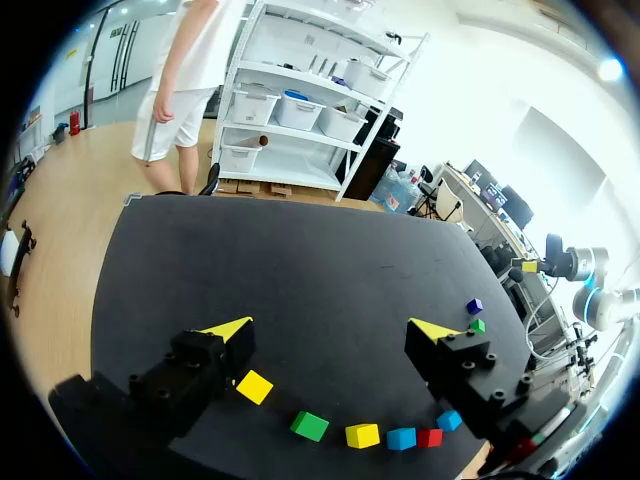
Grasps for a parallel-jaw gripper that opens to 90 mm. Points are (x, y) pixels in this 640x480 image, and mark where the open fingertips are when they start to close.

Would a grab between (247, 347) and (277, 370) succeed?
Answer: No

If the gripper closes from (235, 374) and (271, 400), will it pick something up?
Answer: Yes

